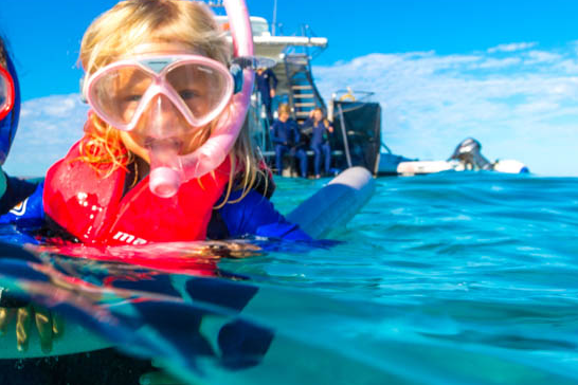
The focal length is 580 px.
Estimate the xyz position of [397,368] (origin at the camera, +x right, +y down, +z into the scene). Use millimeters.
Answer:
(284, 486, 1784)

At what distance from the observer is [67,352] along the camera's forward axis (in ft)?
6.06

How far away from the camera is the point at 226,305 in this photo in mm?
1878

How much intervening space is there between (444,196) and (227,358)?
9.05 meters

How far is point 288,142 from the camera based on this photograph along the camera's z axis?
28.8 metres

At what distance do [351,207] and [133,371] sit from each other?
9.14 feet

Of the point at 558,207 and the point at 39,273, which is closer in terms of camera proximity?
the point at 39,273

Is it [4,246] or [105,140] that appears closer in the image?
[4,246]

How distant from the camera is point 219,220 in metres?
2.95

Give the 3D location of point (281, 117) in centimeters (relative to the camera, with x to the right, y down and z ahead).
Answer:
(-50, -369, 2891)

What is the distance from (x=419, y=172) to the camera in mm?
32855

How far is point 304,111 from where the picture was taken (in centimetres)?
3210

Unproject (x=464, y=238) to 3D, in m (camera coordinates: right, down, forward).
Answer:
(1.49, 0.38, 5.68)

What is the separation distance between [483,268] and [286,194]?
918 cm

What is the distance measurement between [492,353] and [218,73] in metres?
1.57

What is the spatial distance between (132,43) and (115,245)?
3.22ft

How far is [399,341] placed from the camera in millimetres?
1956

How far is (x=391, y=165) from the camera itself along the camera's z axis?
3648 cm

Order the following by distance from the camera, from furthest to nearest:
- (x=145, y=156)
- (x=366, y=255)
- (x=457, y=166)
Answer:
1. (x=457, y=166)
2. (x=366, y=255)
3. (x=145, y=156)

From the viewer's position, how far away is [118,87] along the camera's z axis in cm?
268

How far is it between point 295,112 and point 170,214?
2941 cm

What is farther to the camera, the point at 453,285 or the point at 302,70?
the point at 302,70

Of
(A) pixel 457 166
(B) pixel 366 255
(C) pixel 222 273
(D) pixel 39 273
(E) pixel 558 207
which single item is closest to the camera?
(D) pixel 39 273
